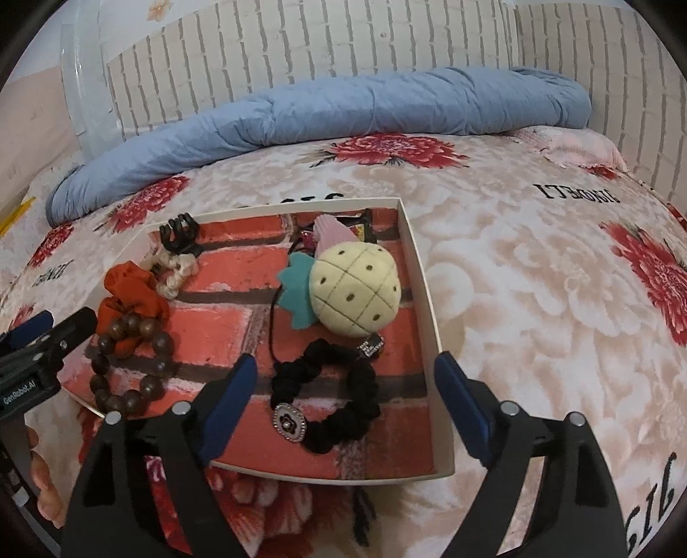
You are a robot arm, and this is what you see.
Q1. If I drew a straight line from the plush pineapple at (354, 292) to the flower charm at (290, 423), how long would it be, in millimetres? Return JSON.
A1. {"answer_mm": 81}

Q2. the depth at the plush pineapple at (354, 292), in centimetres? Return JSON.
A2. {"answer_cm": 14.9}

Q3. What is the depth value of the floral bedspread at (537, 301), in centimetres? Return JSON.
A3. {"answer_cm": 17.3}

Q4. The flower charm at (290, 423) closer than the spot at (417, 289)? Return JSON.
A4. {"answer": true}

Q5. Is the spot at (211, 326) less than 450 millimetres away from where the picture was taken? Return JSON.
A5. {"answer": true}

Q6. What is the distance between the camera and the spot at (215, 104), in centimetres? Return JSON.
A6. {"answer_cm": 78.6}

